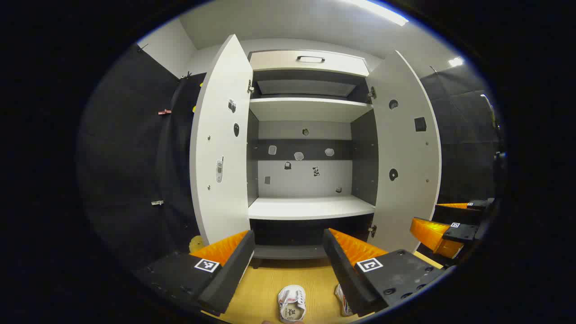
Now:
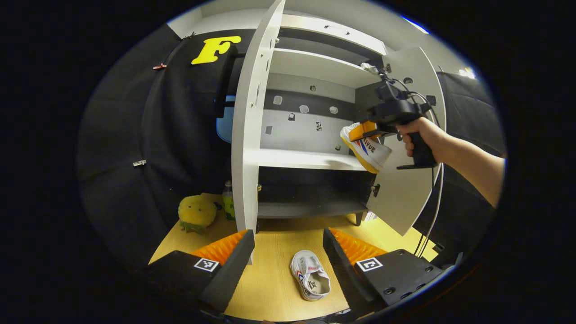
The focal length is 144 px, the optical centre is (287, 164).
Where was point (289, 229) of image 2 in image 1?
[287, 269]
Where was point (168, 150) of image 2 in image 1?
[183, 193]
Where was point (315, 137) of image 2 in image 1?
[314, 183]
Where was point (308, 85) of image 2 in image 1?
[300, 129]
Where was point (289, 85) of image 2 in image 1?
[281, 132]
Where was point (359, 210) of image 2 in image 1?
hidden
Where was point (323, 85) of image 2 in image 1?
[315, 126]
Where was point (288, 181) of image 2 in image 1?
[290, 225]
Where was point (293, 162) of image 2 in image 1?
[278, 215]
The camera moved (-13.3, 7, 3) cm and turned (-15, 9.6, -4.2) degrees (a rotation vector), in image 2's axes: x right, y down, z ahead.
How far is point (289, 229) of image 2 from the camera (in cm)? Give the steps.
Same point in image 1: (287, 269)
Lens distortion: too large to triangulate
Depth by eye: about 55.2 cm
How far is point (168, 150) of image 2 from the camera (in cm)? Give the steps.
Same point in image 1: (183, 193)
Lens distortion: too large to triangulate
Depth by eye: about 63.5 cm
